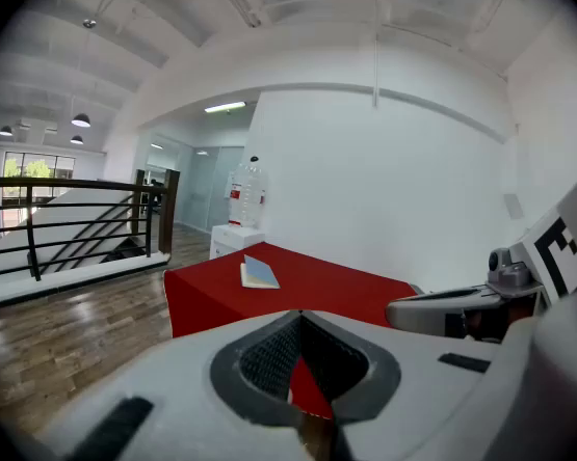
Q1. Say the depth of pixel column 258, row 170. (Unit: mm) Roughly is fine. Just the number.
A1. 1075

Q2. 1600 mm — is pixel column 251, row 247 closer than that to the camera?
A2. Yes

Q3. From pixel column 258, row 170, how far is pixel column 438, row 309? (Unit: mm) Roughly is fine. Just the number.
A3. 1154

Q4. Depth order question: does pixel column 320, row 250 come after pixel column 163, row 225 going away from the camera?
A4. No

Q5. Measure the straight-line distance from pixel column 307, row 146 to pixel column 298, row 320. (Unit: mm) Roughly is fine. Just the number.
A5. 1263

Q6. Compared with pixel column 298, row 320, is pixel column 307, row 146 closer to the camera?
A6. No

Q7. Tell me how far into the scene pixel column 438, row 309 sits, measured from the camera. (Unit: mm) Roughly is fine. Just the number.
A7. 81

Q8. what's the real distance pixel column 251, row 247 to pixel column 163, row 225
(Unit: mm) Roughly is fine. Just the number.
A8. 1689

